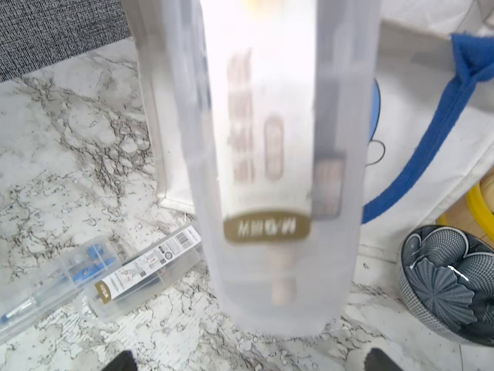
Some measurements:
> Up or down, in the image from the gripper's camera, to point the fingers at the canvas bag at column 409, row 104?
Up
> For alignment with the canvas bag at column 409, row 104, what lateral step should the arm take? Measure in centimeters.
Right 11.6 cm
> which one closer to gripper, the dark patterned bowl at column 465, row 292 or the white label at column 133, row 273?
The white label
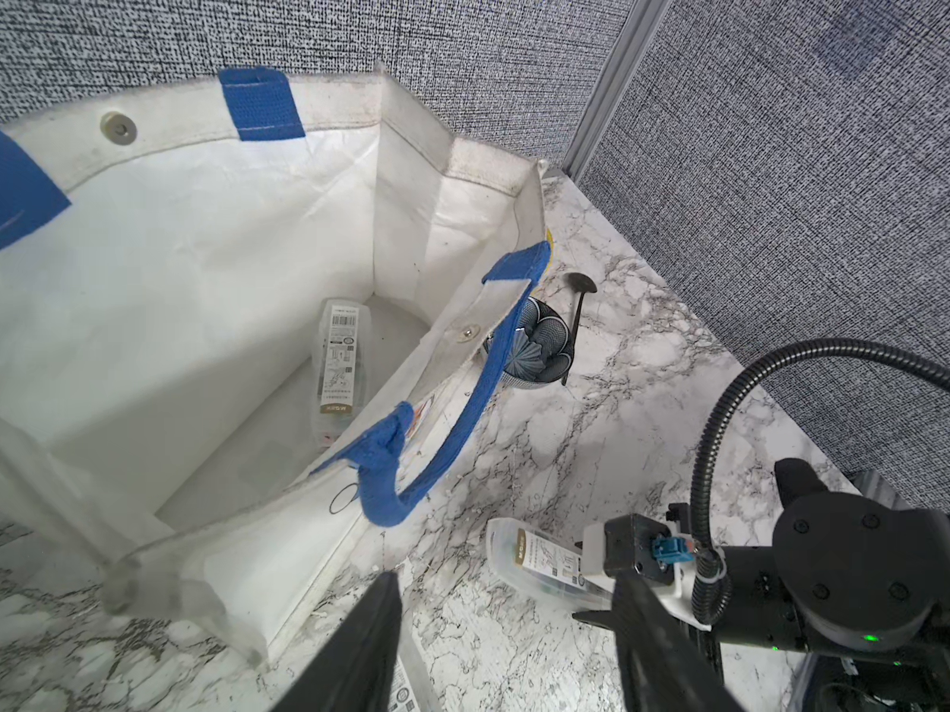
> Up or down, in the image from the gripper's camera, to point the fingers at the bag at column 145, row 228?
Up
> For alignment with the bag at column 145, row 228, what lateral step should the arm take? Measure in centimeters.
Left 20.9 cm
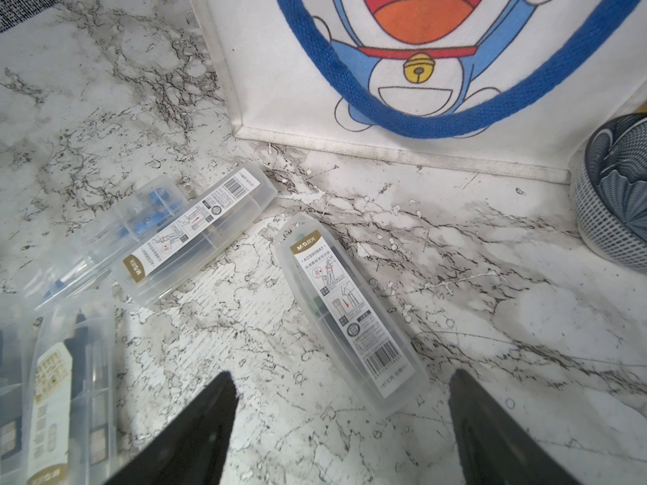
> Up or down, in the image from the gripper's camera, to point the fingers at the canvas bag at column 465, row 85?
Up
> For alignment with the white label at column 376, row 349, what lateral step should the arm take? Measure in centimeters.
Right 2.1 cm
